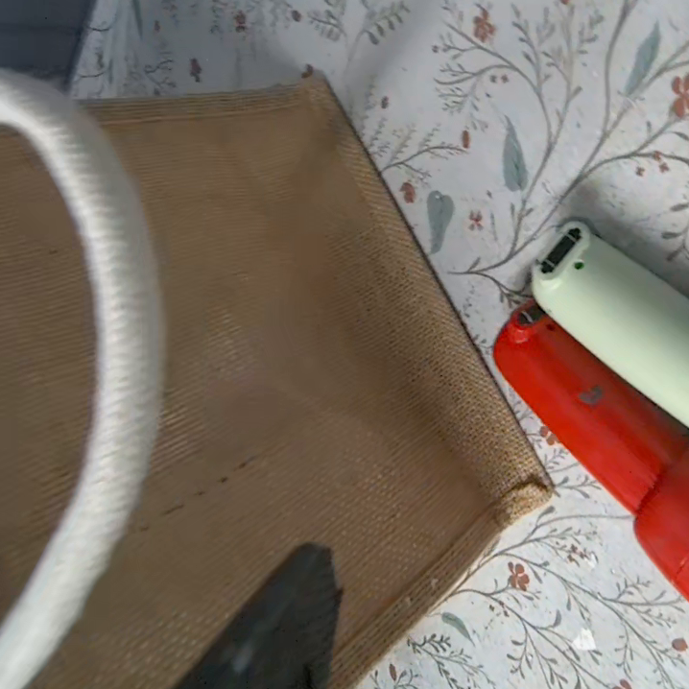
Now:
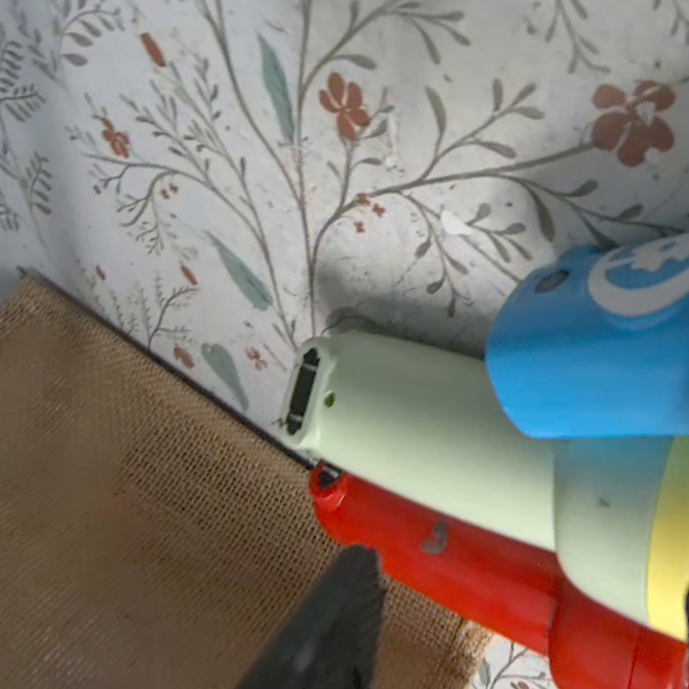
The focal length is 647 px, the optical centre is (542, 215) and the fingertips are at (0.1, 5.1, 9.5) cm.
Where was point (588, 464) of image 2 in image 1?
out of view
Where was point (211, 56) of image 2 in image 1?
[608, 16]
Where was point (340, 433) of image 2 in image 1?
[570, 290]
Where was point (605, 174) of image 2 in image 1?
out of view
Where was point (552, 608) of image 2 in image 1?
[653, 480]
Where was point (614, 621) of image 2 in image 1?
out of view
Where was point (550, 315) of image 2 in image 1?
out of view
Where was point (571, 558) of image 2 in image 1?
out of view
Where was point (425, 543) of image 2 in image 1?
[580, 394]
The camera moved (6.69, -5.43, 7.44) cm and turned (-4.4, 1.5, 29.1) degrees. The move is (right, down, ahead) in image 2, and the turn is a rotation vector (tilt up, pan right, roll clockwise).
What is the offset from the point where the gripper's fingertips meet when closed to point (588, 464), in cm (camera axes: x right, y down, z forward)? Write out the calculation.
Match in image 1: out of view, so can't triangulate
Estimated depth ≈ 13.3 cm
Right of the camera ≈ 0.9 cm
Down from the camera ≈ 4.8 cm
From the fingertips = (right, down, depth) − fingertips = (0.9, 4.8, 13.3) − (0.1, 5.1, 9.5) = (0.8, -0.3, 3.8) cm
Between the fingers? no
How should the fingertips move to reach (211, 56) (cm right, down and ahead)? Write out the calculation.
Match in image 1: (608, 16)
Lens distortion: small
Corrected for the turn = (608, 16) rotated by (4.4, -1.5, -29.1) degrees = (473, -41)
Disparity in x = 473 − 211 = 262 px
Pixels from centre = 473 − 542 = -69 px
Depth = (focal length × move right − pixels from centre × move ahead) / disparity = (647 × 6.69 − (-69) × 7.44) / 262 = (4328.43 − (-513.36)) / 262 = 4841.79 / 262 = 18.5 cm
Right of the camera ≈ -9.5 cm
Down from the camera ≈ -4.3 cm
From the fingertips = (right, down, depth) − fingertips = (-9.5, -4.3, 18.5) − (0.1, 5.1, 9.5) = (-9.6, -9.4, 9.0) cm
Between the fingers? no
